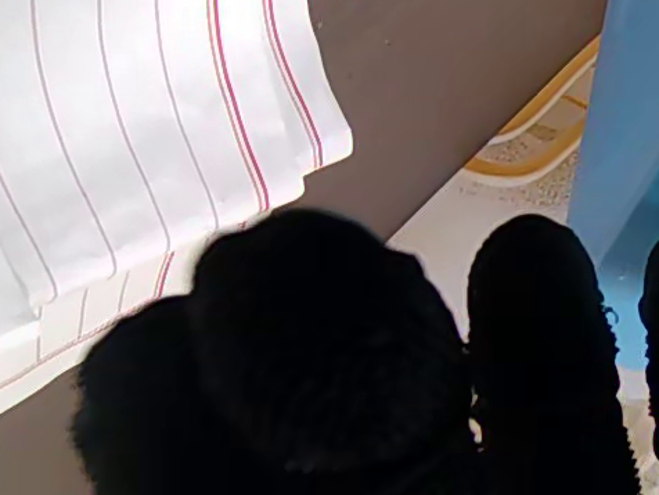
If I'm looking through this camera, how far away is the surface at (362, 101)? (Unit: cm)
38
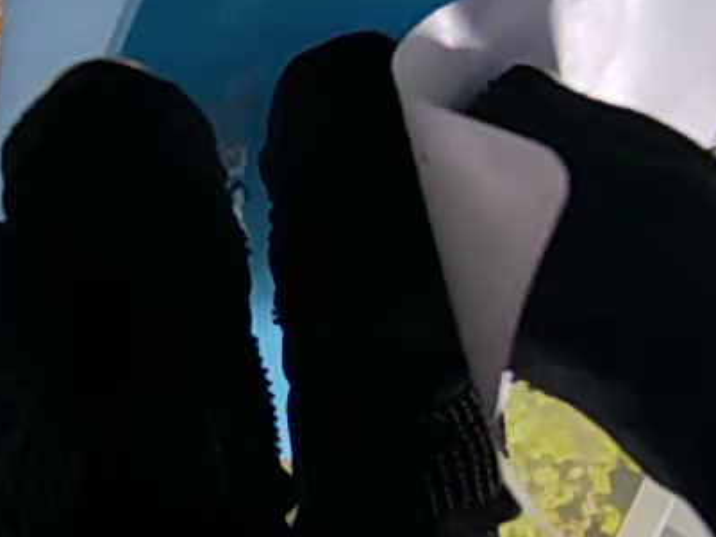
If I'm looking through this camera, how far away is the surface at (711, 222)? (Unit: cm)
8
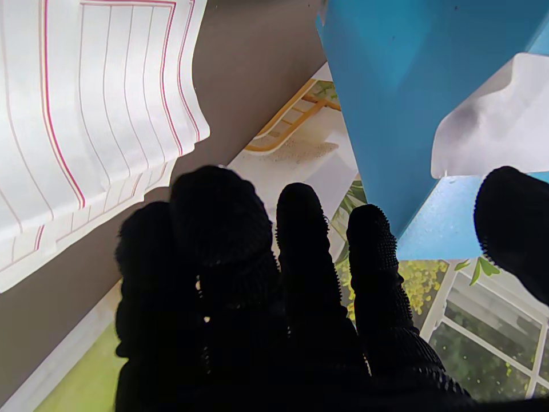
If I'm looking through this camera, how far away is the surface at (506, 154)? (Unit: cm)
10
